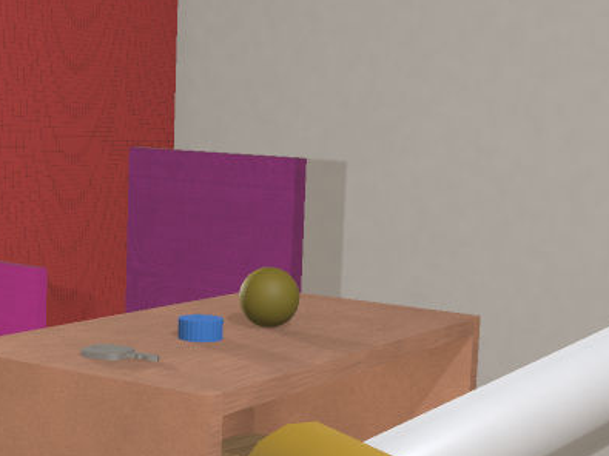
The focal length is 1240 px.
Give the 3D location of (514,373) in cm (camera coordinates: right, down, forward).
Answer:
(8.1, 5.6, 47.6)

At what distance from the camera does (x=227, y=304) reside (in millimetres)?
906

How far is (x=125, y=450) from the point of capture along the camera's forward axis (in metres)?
0.638

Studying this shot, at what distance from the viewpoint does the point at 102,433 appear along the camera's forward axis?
64.6 centimetres

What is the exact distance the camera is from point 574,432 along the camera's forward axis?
46.3 cm

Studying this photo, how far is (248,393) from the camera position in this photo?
0.640 m

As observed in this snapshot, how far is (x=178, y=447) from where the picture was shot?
0.620 metres

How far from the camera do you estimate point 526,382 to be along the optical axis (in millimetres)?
466

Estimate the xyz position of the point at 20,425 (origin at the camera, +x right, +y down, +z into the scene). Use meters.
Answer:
(-0.156, 0.109, 0.676)

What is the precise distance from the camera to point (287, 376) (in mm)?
672

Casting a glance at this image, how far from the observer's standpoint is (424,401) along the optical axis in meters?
0.912

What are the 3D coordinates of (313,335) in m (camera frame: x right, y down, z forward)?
(0.006, 0.069, 0.794)
